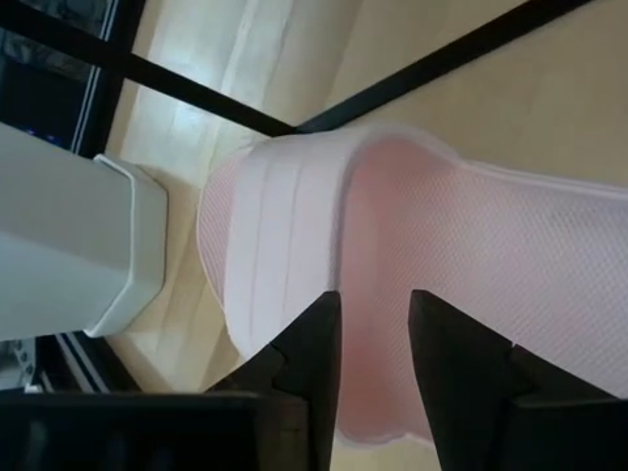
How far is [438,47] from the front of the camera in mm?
169

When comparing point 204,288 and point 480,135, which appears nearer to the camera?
point 480,135

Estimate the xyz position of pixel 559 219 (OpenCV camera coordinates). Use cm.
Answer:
(7.8, -0.5, 13.2)

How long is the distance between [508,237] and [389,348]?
58 millimetres

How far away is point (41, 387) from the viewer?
357 mm

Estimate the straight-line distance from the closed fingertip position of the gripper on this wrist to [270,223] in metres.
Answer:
0.050

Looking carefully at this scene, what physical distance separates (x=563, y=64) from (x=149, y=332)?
274 millimetres

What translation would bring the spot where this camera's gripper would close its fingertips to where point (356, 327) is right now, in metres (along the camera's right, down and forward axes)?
(0.002, 0.014, 0.048)

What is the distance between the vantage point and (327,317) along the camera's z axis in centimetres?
8.8

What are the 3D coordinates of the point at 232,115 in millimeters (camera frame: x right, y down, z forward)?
(-36, -52, 187)

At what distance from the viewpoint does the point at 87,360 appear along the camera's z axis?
30.7 cm

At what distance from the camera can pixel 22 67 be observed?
2257 millimetres

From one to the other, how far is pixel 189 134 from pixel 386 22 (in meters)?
0.154

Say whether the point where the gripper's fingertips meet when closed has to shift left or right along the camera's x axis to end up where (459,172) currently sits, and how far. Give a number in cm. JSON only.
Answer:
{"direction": "right", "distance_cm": 4.0}

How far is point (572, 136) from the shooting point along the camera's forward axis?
0.133 metres

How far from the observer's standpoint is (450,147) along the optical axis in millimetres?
158

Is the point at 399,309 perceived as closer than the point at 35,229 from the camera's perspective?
Yes

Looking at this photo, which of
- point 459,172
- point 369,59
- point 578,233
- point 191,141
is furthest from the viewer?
point 191,141

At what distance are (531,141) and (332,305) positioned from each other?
96 millimetres

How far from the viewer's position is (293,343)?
76 mm

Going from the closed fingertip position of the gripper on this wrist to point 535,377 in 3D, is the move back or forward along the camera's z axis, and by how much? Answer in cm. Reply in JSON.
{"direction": "back", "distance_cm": 4.7}

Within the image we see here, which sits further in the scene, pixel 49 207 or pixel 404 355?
pixel 49 207

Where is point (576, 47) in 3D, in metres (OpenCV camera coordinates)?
(0.086, -0.061, 0.135)

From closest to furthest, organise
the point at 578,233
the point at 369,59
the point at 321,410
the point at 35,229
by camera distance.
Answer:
1. the point at 321,410
2. the point at 578,233
3. the point at 369,59
4. the point at 35,229

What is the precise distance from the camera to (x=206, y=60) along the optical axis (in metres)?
0.282

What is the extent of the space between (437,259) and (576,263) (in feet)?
0.145

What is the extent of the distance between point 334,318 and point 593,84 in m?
0.114
